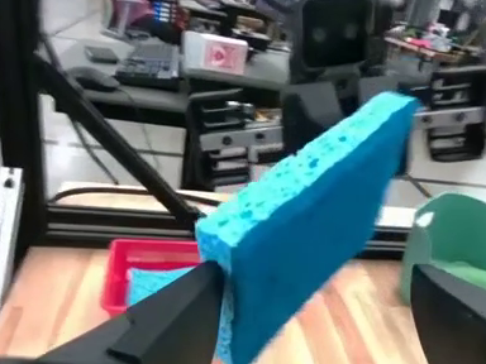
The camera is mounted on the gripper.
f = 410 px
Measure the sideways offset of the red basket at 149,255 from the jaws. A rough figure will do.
16 cm to the left
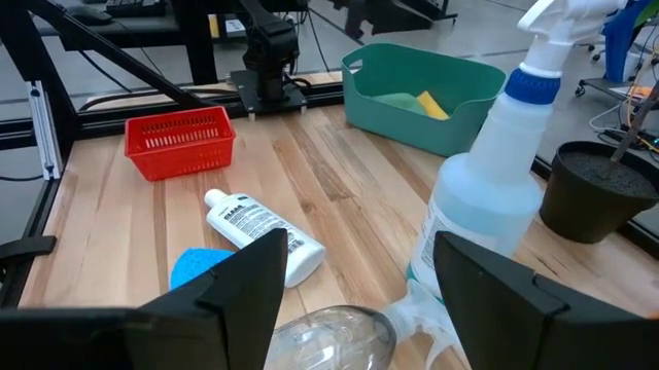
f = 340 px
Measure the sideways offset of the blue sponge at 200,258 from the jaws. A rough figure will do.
16 cm to the left
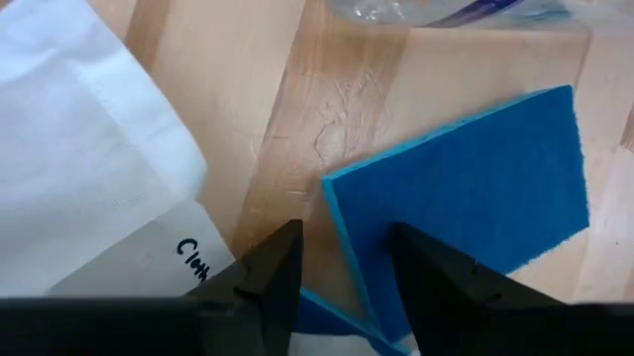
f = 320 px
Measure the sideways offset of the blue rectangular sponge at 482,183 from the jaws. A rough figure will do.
5 cm to the right
